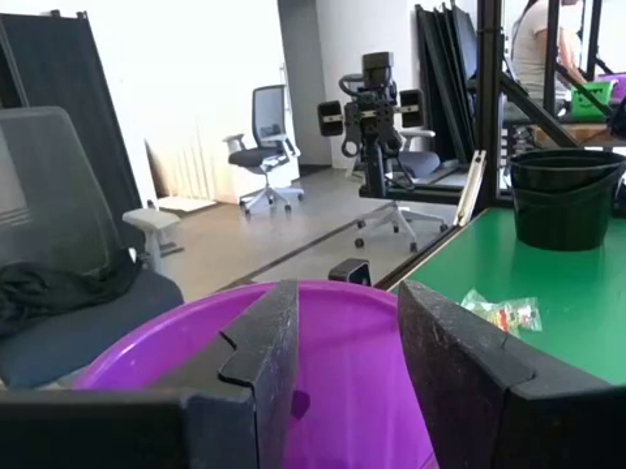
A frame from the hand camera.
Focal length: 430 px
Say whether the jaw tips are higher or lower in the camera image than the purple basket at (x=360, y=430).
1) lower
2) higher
2)
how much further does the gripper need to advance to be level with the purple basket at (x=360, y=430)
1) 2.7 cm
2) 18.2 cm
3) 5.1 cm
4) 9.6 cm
4)
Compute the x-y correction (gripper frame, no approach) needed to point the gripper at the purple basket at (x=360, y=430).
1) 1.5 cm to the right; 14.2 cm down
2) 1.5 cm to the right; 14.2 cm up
1)
